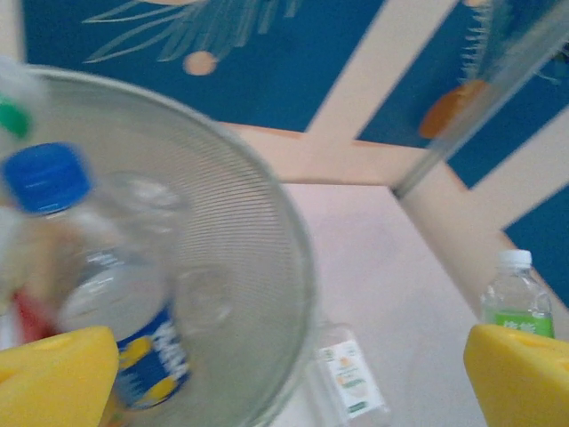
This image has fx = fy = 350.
<question>Of the blue-cap bottle at (89,294) and the spot at (244,95), which lies nearer to the camera?</question>
<answer>blue-cap bottle at (89,294)</answer>
<question>Measure how far the blue-cap bottle at (89,294) and the spot at (304,263) are from each other. Give it in centimetres.</question>
<answer>12.2</answer>
<question>distance camera the spot at (364,166)
Give it in centimetres.</question>
<answer>81.2</answer>
<question>Tell me the distance between the camera and the spot at (372,274). Give it in centimetres.</question>
<answer>67.1</answer>
<question>camera to the spot at (304,263) longer than camera to the spot at (260,229)? (Y/N)</question>
<answer>N</answer>
<question>Determine whether the spot at (22,112) or the spot at (196,38) is closer to the camera.</question>
<answer>spot at (22,112)</answer>
<question>what's the real distance the spot at (22,112) to the spot at (244,95)
Give it in centimetres.</question>
<answer>36.3</answer>
